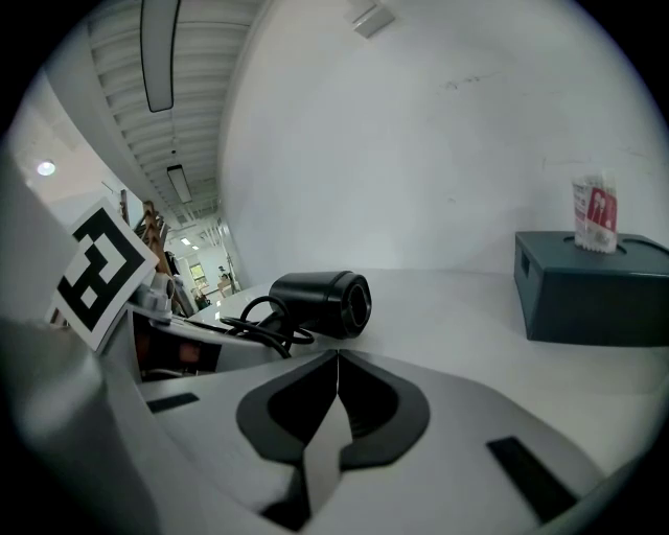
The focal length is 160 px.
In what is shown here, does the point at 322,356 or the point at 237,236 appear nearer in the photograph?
the point at 322,356

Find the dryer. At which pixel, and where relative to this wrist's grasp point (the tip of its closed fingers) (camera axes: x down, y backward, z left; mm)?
[319, 301], offset (-23, -41, 9)

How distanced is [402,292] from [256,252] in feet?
4.26

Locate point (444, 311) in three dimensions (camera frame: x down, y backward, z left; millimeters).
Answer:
(52, -169, -133)

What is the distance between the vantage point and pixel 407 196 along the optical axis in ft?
0.88

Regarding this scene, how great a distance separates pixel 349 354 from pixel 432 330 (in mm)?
114

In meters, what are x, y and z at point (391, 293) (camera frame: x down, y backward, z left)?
(0.039, -0.255, -0.092)

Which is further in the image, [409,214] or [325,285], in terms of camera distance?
[409,214]

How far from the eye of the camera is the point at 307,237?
57.2 cm

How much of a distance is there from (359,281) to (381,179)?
24.9cm

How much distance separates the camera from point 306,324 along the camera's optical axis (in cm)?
15.5

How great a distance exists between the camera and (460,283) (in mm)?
209

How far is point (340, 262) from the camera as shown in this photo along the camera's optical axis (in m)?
0.48

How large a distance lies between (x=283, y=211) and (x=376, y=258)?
479mm

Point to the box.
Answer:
(596, 287)

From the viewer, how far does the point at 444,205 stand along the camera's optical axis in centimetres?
22.4

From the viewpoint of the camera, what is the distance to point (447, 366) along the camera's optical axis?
0.11 m

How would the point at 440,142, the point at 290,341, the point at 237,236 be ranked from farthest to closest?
the point at 237,236 → the point at 440,142 → the point at 290,341

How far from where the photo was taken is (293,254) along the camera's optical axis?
0.71m
